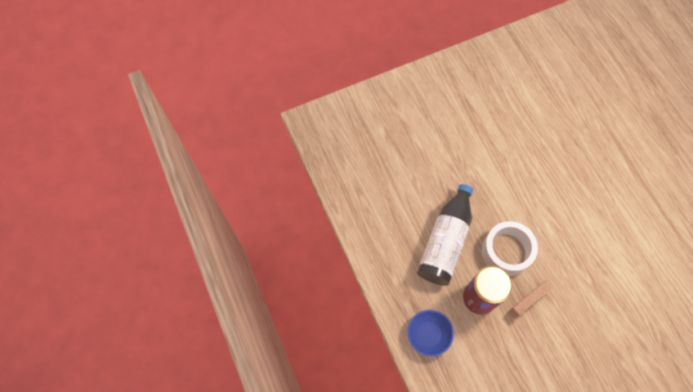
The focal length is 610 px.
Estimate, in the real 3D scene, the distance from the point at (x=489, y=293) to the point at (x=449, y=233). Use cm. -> 14.9 centimetres
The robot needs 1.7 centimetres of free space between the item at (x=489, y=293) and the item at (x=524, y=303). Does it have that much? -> yes
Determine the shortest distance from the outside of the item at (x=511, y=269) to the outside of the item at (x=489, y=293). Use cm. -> 2.7 centimetres
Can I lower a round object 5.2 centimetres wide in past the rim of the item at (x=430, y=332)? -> yes
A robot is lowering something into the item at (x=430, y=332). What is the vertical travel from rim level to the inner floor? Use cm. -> 2.1 centimetres
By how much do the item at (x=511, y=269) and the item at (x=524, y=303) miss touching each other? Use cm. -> 3.9 centimetres
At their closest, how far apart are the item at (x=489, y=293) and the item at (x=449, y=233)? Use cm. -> 3.2 centimetres
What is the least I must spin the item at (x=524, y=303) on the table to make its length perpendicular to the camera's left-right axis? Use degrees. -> 53°
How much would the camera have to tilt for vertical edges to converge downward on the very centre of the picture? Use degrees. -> 21°
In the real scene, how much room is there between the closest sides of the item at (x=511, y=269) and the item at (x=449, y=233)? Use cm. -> 3.7 centimetres
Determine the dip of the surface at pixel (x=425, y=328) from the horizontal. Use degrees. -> 0°
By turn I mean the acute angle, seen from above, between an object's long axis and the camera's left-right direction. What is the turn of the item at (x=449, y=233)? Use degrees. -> 68°
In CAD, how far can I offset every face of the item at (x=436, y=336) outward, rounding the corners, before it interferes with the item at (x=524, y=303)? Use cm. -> 11.6 centimetres
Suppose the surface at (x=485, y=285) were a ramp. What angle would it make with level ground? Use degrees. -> 0°
